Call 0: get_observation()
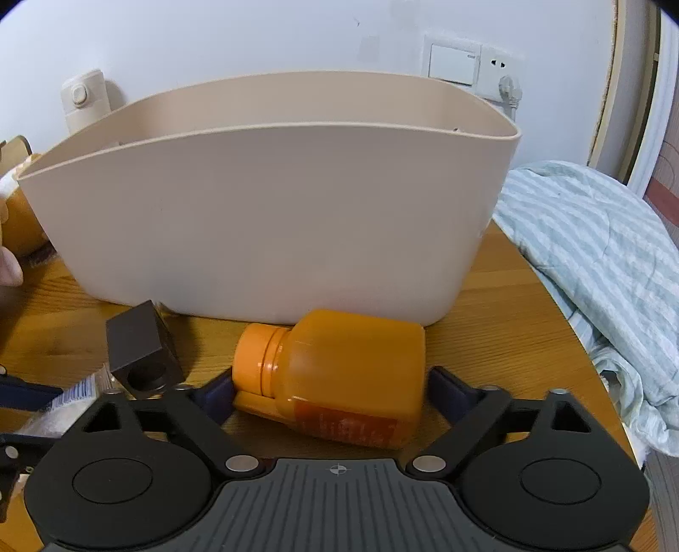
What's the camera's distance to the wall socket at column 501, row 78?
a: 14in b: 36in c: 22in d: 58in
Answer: a
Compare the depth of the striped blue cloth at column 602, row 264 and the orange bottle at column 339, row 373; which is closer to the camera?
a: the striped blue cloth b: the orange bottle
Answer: b
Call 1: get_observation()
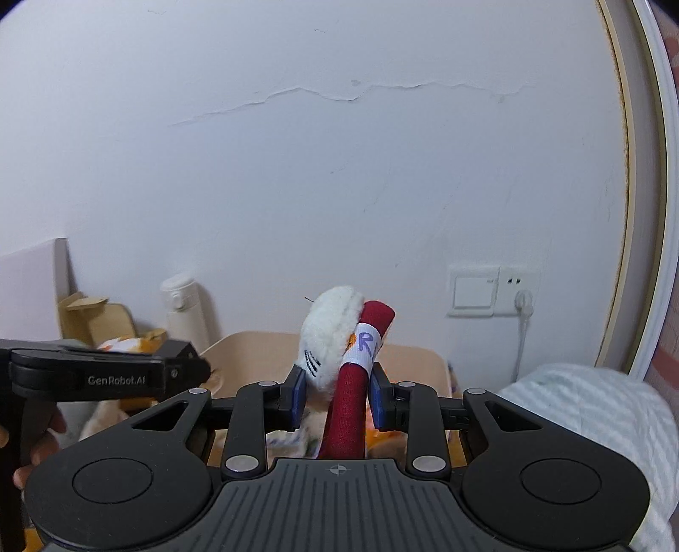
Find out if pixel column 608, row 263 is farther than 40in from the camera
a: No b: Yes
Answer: a
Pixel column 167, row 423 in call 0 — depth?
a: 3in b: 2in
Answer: a
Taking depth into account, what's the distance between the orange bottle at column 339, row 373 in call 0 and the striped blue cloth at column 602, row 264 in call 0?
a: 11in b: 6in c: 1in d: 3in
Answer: a
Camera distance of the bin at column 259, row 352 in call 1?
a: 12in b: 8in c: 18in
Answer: c
